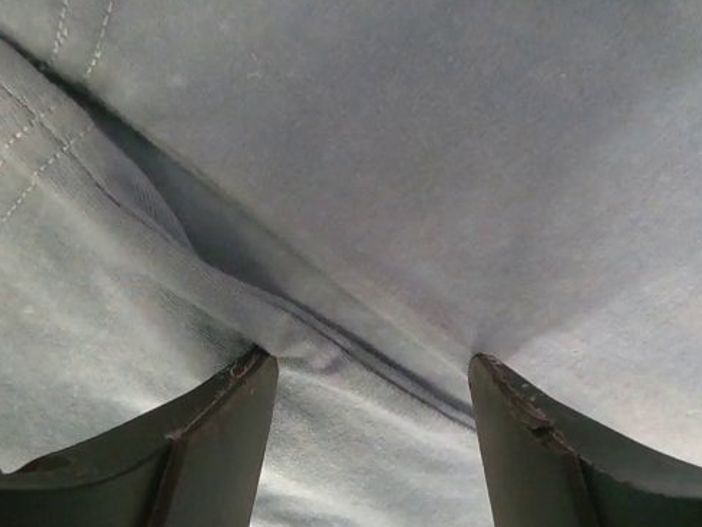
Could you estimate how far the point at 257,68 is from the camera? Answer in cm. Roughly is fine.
11 centimetres
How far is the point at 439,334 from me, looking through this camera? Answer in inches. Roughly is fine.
6 inches
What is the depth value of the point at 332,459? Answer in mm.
168 millimetres
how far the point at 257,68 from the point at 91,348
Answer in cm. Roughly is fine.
8 centimetres
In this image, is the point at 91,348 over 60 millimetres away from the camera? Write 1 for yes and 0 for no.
1
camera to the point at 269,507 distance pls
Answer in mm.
182 millimetres
